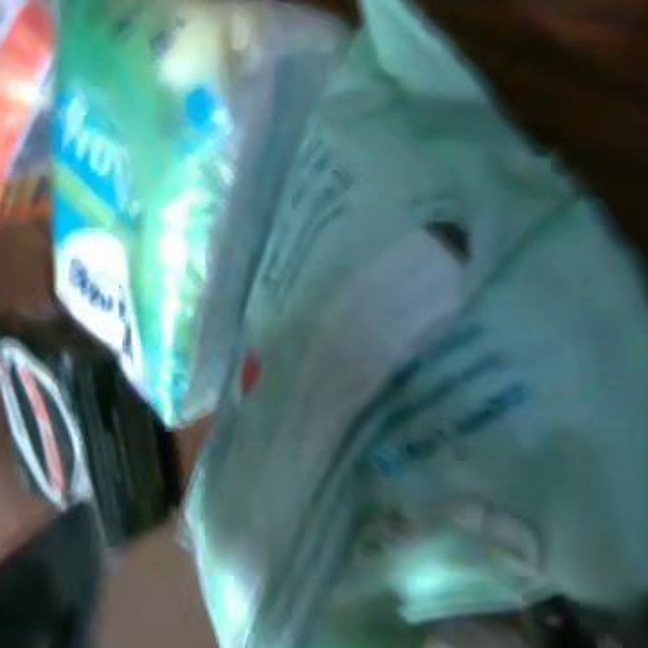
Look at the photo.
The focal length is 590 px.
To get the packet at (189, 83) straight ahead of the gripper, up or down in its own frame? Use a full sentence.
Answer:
For pointing at the packet at (189, 83), the required vertical shift in gripper coordinates is up.
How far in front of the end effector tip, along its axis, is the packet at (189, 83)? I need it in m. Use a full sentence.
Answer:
The forward distance from the fingertips along the tool axis to the packet at (189, 83) is 0.014 metres.
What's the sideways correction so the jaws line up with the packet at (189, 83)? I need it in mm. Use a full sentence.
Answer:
The side offset from the fingertips to the packet at (189, 83) works out to 13 millimetres left.
